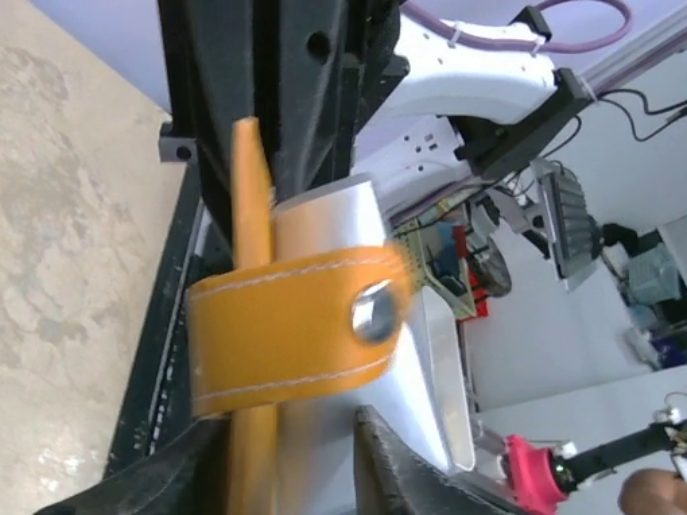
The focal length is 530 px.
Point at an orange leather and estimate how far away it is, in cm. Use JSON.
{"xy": [271, 333], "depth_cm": 12.3}
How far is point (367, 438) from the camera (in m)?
0.12
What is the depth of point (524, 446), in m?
1.09
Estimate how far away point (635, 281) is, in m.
2.82
